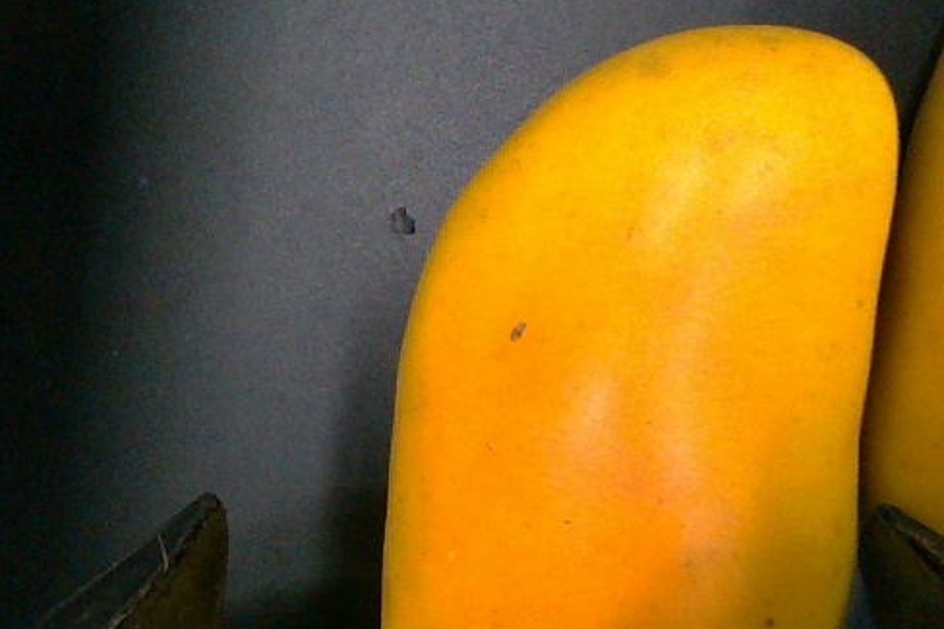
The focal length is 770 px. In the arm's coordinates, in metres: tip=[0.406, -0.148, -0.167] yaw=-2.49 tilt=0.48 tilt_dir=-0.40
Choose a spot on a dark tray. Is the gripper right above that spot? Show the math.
Dark tray: pixel (151, 173)
Spot straight below the gripper: (541, 528)
Offset right in the picture ≈ -0.077 m
Offset up in the picture ≈ 0.050 m
Picture right, in the arm's axes = (cos(yaw), sin(yaw)) = (cos(-2.49), sin(-2.49)) = (-0.795, -0.606)
Picture up, in the arm's axes = (-sin(yaw), cos(yaw)) = (0.606, -0.795)
Move = offset right × picture right + offset up × picture up = -0.077 × (-0.795, -0.606) + 0.050 × (0.606, -0.795) = (0.092, 0.007) m
Target = tip + move = (0.406, -0.148) + (0.092, 0.007) = (0.498, -0.141) m
Distance to move = √(0.092² + 0.007²) = 0.092 m
Lined up (within 0.02 m)? 0.092 ≥ 0.02, so no
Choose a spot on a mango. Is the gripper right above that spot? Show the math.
Mango: pixel (637, 271)
Spot straight below the gripper: (541, 528)
Offset right in the picture ≈ 0.011 m
Offset up in the picture ≈ 0.033 m
Picture right, in the arm's axes = (cos(yaw), sin(yaw)) = (cos(-2.49), sin(-2.49)) = (-0.795, -0.606)
Picture up, in the arm's axes = (-sin(yaw), cos(yaw)) = (0.606, -0.795)
Move = offset right × picture right + offset up × picture up = 0.011 × (-0.795, -0.606) + 0.033 × (0.606, -0.795) = (0.011, -0.033) m
Target = tip + move = (0.406, -0.148) + (0.011, -0.033) = (0.417, -0.181) m
Distance to move = √(0.011² + (-0.033)²) = 0.035 m
Lined up (within 0.02 m)? 0.035 ≥ 0.02, so no
